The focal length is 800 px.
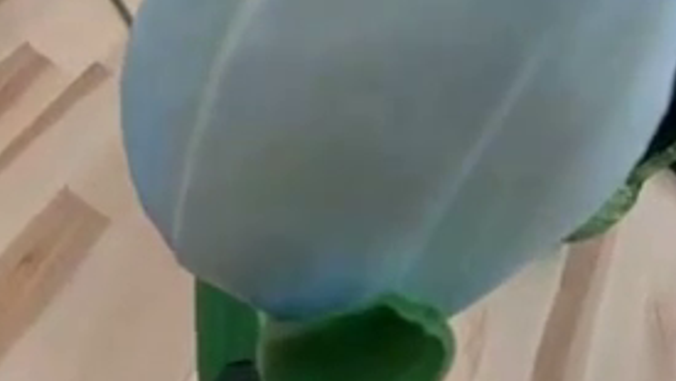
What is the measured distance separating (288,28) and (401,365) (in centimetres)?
3.4

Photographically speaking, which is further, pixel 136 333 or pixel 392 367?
pixel 136 333

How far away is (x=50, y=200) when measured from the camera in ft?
1.56

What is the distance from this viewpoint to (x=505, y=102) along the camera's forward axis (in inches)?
2.83

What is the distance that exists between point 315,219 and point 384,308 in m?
0.01

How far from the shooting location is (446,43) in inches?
2.72

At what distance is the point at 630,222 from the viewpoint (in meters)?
0.82

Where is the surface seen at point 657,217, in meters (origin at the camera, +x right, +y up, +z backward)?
(0.309, -0.030, -0.850)

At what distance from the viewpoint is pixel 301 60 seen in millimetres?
70

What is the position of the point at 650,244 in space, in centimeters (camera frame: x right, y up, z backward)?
(29.2, -5.4, -81.6)

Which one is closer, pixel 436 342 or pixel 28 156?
pixel 436 342

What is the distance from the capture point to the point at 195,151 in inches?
2.99

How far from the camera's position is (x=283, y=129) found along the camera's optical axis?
0.239ft

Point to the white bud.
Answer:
[433, 43]

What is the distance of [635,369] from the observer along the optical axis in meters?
0.71
